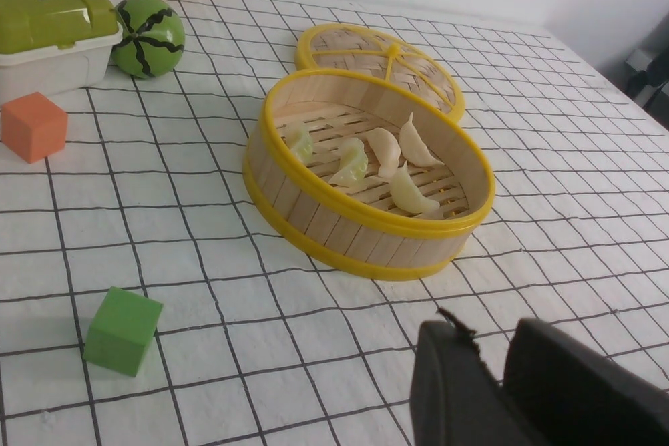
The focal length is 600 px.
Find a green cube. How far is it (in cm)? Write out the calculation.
Position in the image: (121, 333)
Endpoints: (109, 368), (134, 294)
Size in the image = √((134 - 109)² + (368 - 294)²) = 78 px
Actual size ≈ 4.8 cm
Distance = focal length · actual size / size in the image = 600 · 4.8 / 78 = 36.9 cm
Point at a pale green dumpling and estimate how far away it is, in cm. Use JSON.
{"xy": [349, 176], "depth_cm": 56.7}
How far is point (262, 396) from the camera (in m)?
0.404
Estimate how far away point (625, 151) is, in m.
0.924
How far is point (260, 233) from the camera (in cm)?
51.9
